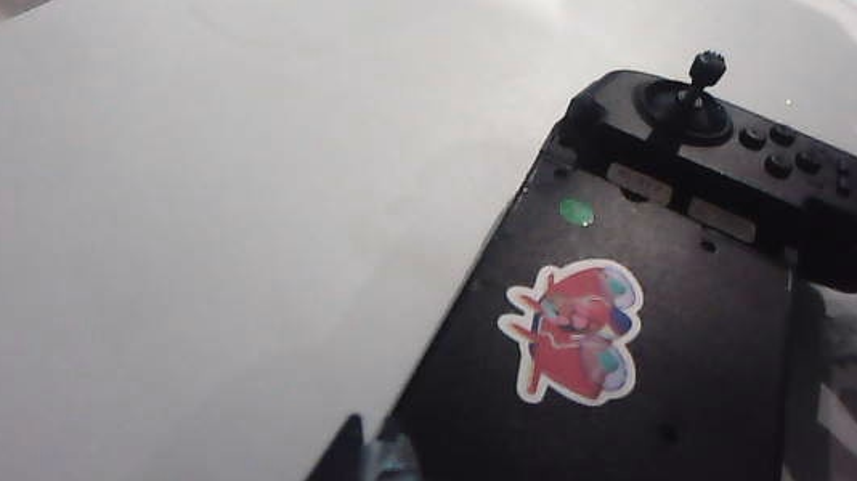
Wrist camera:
I need to move sideways to line up with the red sticker, and the move is 42 mm to the right.
The left/right gap between the gripper fingers and the remote control measures 49 mm to the right.
